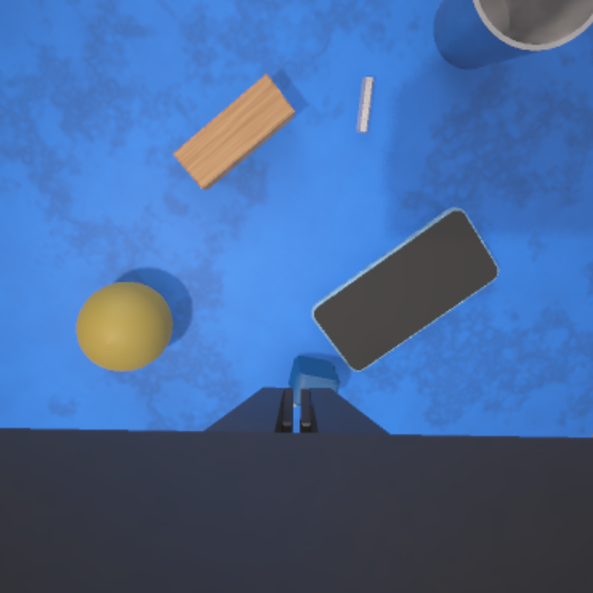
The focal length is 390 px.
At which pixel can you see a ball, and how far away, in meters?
(124, 326), 0.264 meters

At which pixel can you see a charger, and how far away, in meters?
[311,375], 0.308 meters

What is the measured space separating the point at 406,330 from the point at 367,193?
0.396 feet

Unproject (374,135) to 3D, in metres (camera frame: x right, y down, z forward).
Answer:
(0.061, -0.127, 0.304)

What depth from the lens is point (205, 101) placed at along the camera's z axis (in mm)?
289

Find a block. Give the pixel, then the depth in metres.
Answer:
(234, 133), 0.268 metres

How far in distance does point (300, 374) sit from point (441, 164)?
0.662 ft

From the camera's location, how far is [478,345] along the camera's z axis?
0.355 meters

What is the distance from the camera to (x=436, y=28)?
0.913 feet

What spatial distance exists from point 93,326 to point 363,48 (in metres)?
0.279

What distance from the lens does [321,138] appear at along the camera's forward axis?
0.990 ft

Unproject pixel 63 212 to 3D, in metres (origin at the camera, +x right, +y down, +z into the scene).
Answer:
(-0.184, -0.067, 0.303)

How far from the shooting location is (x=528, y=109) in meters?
0.306

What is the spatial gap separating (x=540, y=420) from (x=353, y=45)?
14.54 inches

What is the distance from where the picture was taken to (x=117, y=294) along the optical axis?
27.2 centimetres

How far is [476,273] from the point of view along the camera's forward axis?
0.329 meters

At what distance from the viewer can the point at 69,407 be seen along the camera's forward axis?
345 mm

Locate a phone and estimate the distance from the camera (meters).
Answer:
(406, 289), 0.329 meters
